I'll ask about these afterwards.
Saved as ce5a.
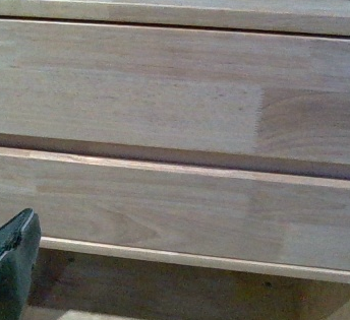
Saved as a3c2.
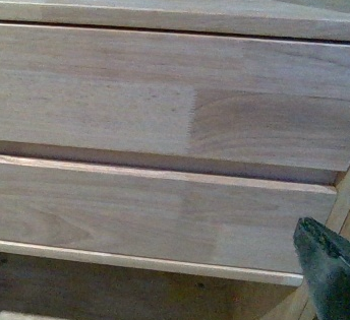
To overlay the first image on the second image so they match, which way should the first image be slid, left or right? left
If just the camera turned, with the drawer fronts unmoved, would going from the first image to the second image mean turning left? no
